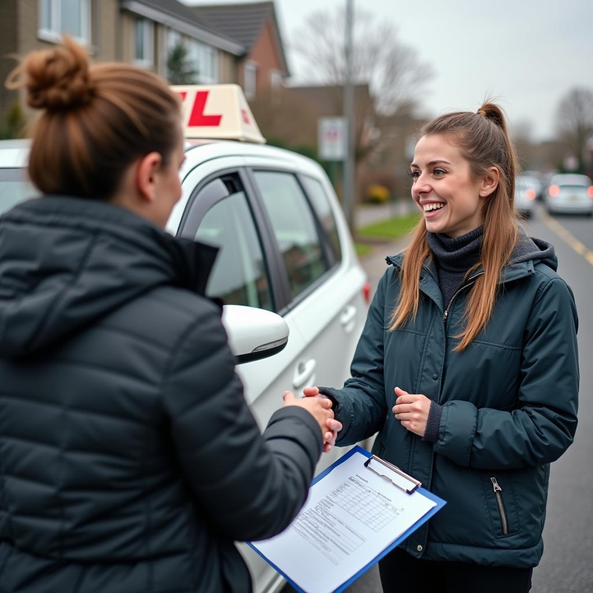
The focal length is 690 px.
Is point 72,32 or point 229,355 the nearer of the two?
point 229,355

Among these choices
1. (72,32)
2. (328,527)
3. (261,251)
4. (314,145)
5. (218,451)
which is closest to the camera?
(218,451)

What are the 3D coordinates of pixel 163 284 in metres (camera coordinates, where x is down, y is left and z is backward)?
(-0.02, 0.23, -1.20)

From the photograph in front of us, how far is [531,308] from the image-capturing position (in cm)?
179

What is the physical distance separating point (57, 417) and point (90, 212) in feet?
1.14

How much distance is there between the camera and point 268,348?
6.63 feet

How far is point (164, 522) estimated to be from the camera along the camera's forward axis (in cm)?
119

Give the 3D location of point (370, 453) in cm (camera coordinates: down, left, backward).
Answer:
(45, -21, -199)

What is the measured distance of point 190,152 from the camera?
8.13ft

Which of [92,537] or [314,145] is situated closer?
[92,537]

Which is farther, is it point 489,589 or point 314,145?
point 314,145

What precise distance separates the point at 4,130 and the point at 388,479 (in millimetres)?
11175

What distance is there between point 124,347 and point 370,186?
37.7 metres

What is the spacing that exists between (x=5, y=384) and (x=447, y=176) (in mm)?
1280

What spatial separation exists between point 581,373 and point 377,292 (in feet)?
17.4

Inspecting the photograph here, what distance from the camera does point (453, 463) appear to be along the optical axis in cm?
185

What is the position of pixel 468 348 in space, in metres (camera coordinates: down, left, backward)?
(0.14, -0.46, -1.83)

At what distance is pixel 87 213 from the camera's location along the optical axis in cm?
116

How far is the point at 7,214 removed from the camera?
1243 millimetres

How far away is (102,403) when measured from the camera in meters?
1.13

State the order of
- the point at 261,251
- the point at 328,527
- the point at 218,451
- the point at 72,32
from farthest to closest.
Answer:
the point at 72,32 > the point at 261,251 > the point at 328,527 > the point at 218,451

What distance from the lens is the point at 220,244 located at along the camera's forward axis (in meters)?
2.77

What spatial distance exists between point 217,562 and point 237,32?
3546cm
